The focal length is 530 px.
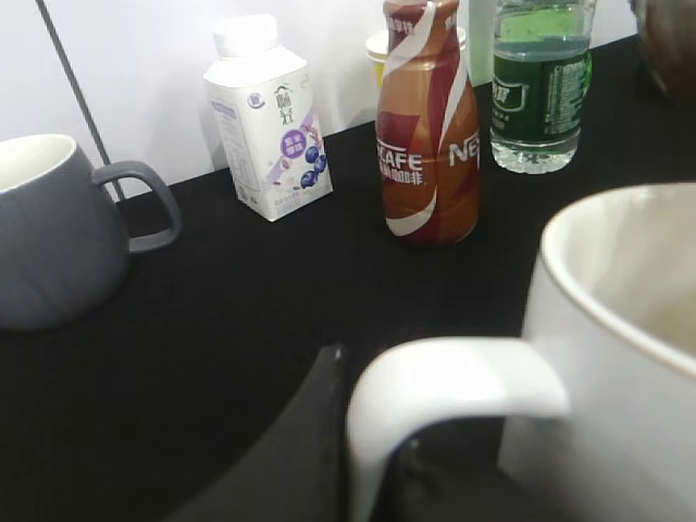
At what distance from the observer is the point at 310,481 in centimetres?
6.9

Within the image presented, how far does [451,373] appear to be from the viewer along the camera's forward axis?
0.243 feet

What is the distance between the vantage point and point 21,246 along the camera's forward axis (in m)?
0.265

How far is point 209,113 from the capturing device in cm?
42.1

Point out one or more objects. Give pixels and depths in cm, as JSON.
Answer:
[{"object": "green soda bottle", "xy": [541, 88], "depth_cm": 34.1}, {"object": "Nescafe bottle", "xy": [426, 131], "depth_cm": 27.6}, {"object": "white milk carton", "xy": [273, 121], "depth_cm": 33.7}]

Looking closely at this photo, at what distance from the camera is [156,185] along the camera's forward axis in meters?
0.307

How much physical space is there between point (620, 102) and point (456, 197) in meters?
0.237

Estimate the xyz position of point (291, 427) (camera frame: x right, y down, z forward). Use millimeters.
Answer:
(-9, 29, 83)

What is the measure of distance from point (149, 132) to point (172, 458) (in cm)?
26.9

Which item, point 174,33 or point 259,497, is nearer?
point 259,497

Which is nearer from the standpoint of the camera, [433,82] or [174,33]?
[433,82]

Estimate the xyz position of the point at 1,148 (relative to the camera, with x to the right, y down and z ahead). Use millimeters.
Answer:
(-202, -55, 315)

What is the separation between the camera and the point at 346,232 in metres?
0.337

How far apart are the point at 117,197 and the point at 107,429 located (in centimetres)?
22.5

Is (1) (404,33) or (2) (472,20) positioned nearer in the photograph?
(1) (404,33)

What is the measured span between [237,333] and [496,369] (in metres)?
0.212

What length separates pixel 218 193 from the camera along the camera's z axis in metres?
0.405

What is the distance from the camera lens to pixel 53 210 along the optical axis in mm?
270
